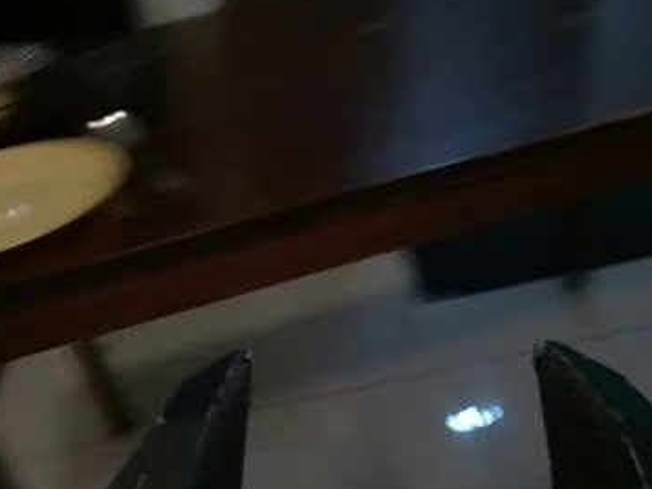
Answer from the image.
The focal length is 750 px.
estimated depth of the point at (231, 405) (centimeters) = 9.6
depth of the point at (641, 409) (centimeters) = 8.6
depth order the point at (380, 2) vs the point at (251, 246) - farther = point at (380, 2)
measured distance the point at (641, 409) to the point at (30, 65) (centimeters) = 73.5
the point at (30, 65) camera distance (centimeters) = 72.0
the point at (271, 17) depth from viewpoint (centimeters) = 94.0
